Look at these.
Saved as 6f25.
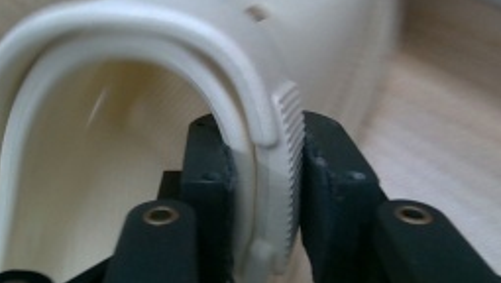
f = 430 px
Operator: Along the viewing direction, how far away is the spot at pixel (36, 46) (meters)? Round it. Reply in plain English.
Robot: 0.09m.
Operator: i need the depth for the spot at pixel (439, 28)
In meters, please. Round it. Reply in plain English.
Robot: About 0.18m from the camera.
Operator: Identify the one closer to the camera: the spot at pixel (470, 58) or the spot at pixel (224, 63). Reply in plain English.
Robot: The closer one is the spot at pixel (224, 63).
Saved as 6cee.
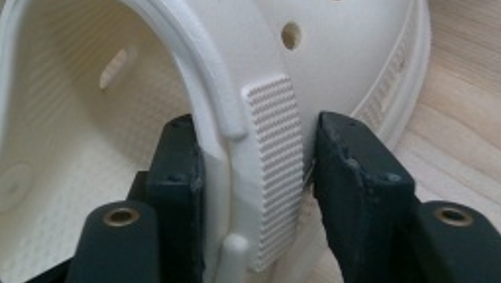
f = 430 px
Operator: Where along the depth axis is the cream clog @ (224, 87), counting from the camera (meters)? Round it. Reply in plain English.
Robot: Roughly 0.08m from the viewpoint.
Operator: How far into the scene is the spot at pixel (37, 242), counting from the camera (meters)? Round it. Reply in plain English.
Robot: It's 0.16m away.
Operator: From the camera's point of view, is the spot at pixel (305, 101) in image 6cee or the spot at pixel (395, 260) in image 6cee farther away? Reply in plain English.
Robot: Probably the spot at pixel (305, 101) in image 6cee.
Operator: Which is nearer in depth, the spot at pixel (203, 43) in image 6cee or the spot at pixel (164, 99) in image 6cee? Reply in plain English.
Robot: The spot at pixel (203, 43) in image 6cee is nearer the lens.
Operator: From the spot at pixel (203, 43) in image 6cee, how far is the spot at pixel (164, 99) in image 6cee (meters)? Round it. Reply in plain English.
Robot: They're about 0.11m apart.
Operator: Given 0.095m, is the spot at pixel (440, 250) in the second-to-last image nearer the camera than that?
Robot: yes
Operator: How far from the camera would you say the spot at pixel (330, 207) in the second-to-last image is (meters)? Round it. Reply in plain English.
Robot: It's roughly 0.08m from the lens.
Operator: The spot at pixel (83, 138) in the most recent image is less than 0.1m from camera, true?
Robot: no
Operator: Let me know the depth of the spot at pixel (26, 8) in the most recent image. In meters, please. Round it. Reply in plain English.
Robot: Close to 0.10m.
